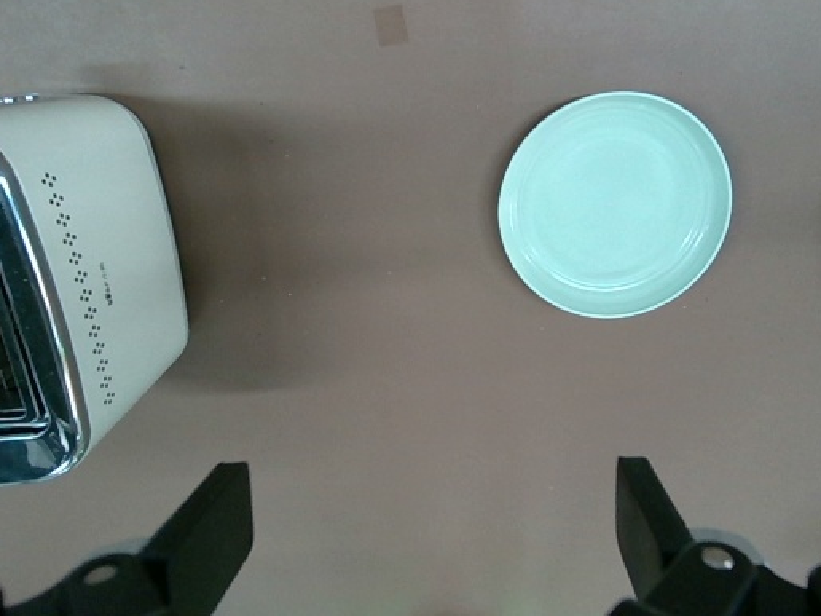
If this photo were flipped vertically, which side would the toaster be on, left or right?
Left
Seen from the camera, would moving rightward make the gripper's sideways miss of the toaster worse?
Yes
